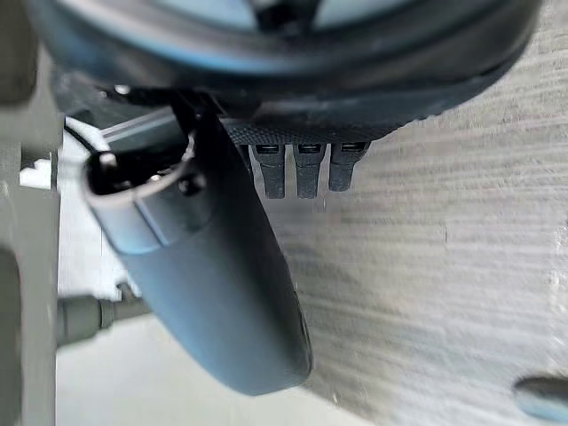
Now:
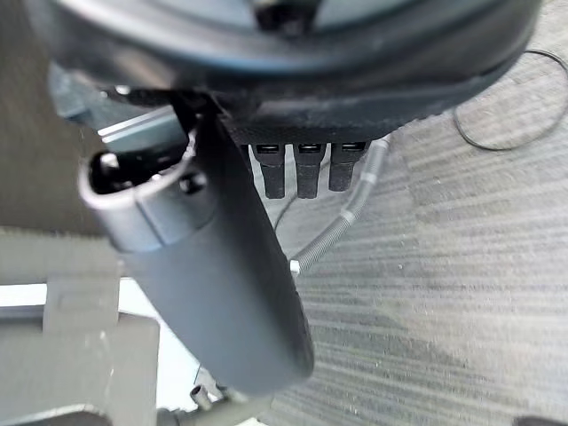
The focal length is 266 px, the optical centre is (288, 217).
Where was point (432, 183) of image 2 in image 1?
hidden
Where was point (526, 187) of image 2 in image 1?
[426, 137]
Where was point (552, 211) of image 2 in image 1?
[440, 159]
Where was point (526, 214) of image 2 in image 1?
[421, 161]
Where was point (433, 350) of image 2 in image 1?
[338, 271]
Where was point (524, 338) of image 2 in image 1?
[402, 261]
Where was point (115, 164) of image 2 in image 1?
on the gripper
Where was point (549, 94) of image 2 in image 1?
hidden
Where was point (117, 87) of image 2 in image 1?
on the gripper
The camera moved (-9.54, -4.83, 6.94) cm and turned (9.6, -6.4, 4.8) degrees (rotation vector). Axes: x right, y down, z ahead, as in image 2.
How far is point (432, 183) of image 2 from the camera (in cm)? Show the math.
Match in image 1: hidden, so can't triangulate
Estimated depth ~ 61.8 cm
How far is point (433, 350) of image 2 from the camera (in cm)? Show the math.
Match in image 1: (338, 271)
Lens distortion: small
Corrected for the turn = (338, 271) rotated by (-9.6, 6.4, -4.8) degrees = (380, 316)
Shift in x = 380 - 433 = -53 px
Pixels from centre = 380 - 288 = 92 px
Depth = (focal length * move right - pixels from centre * move ahead) / shift = (266 * (-9.54) - 92 * 6.94) / (-53) = (-2537.64 - 638.48) / (-53) = -3176.12 / (-53) = 59.9 cm
